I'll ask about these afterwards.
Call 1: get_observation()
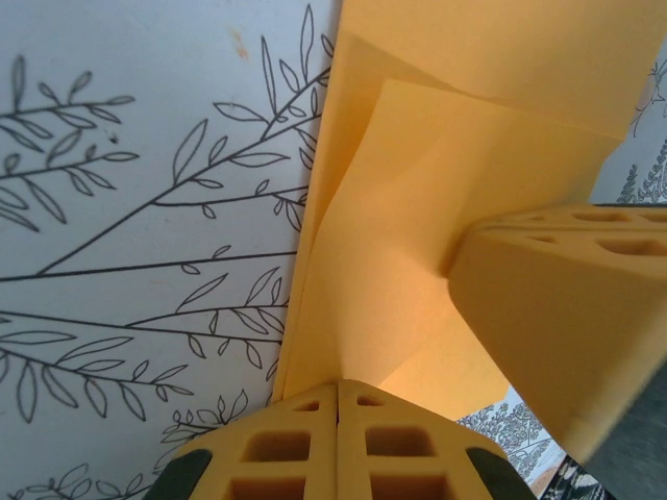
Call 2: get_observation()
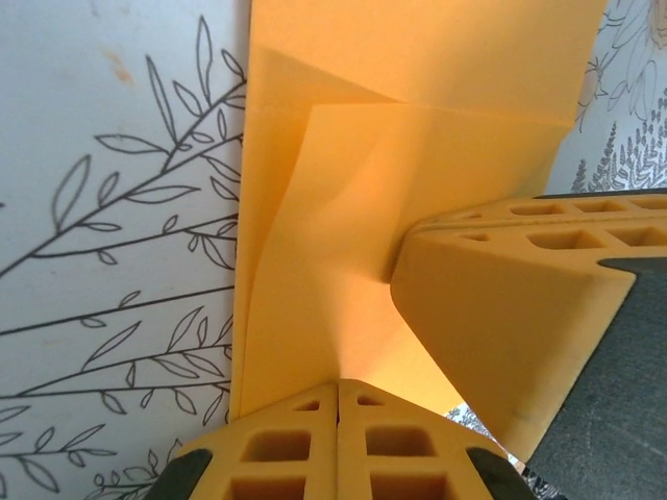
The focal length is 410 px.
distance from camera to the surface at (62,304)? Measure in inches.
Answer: 2.0
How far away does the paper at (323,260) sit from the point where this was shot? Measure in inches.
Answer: 2.9
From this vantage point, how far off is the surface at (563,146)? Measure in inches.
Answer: 4.6
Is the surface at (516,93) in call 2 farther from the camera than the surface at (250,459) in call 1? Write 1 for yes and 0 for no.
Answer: 1
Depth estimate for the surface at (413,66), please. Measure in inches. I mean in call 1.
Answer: 2.7
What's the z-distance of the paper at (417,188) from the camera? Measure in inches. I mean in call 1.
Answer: 3.1
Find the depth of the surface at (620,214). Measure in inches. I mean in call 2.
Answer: 3.1
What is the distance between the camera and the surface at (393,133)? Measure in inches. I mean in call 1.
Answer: 2.8
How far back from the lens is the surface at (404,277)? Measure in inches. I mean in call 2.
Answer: 3.3
